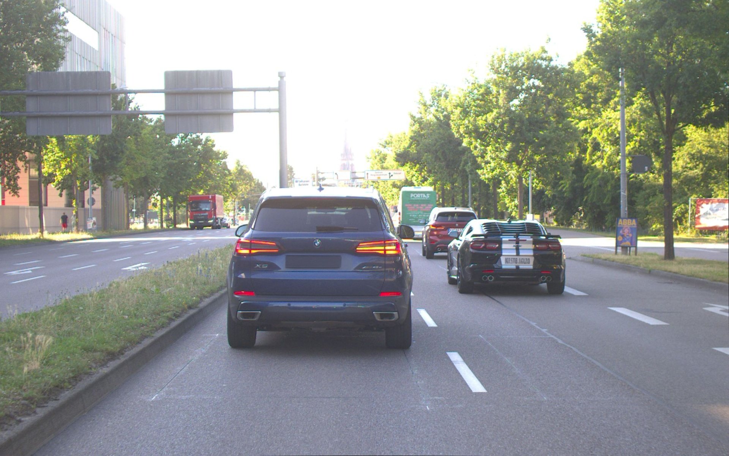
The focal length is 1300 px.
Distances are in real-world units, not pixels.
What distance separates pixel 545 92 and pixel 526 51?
2.17m

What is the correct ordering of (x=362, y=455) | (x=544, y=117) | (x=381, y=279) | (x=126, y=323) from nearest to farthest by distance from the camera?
1. (x=362, y=455)
2. (x=381, y=279)
3. (x=126, y=323)
4. (x=544, y=117)

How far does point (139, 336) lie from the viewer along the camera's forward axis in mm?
12899

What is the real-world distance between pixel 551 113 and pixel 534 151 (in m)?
2.63

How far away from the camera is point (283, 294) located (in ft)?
41.6

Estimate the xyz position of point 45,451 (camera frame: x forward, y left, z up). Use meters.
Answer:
(8.01, 1.95, -1.40)

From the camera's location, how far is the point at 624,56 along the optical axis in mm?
34154

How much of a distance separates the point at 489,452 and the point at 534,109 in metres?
55.2

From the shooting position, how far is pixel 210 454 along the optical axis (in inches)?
323

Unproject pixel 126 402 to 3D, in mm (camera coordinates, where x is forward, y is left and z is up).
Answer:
(10215, 1848, -1400)

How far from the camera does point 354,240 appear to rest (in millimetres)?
12662

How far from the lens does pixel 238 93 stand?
62.0 metres

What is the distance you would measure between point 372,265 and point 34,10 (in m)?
55.1

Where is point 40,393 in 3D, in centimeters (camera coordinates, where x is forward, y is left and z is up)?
(907, 224, -118)

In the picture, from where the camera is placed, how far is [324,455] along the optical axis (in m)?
8.22

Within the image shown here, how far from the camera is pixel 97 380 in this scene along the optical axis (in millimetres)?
10185

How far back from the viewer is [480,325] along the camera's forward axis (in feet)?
56.6

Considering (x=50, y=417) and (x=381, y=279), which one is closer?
(x=50, y=417)

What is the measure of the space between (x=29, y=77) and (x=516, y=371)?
52554 mm

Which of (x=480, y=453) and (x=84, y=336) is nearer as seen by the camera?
(x=480, y=453)

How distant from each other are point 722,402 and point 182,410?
14.1 ft

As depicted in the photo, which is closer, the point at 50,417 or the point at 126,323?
the point at 50,417

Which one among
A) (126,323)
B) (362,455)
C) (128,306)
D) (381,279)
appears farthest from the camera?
(128,306)
